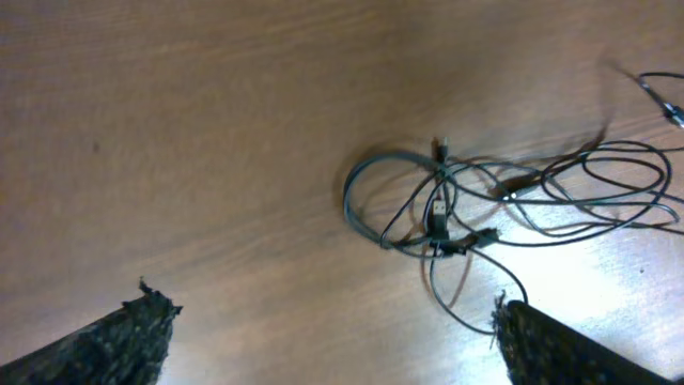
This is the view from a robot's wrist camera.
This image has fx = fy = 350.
From this vantage point, how far off is the spot at pixel (569, 50)?

Roughly 340 mm

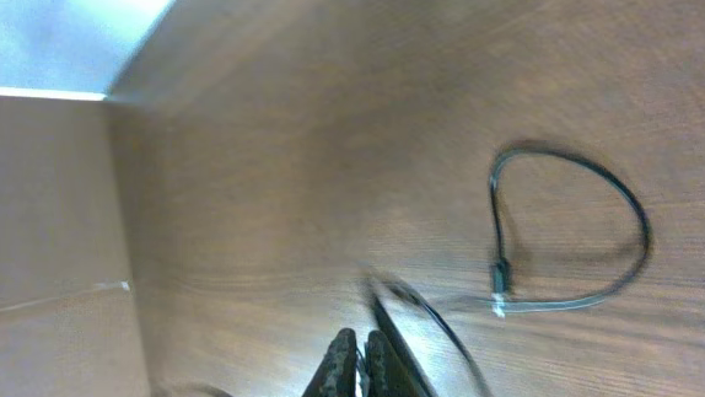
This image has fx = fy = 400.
From this vantage point, how far off is the spot at pixel (521, 184)?

Roughly 234 mm

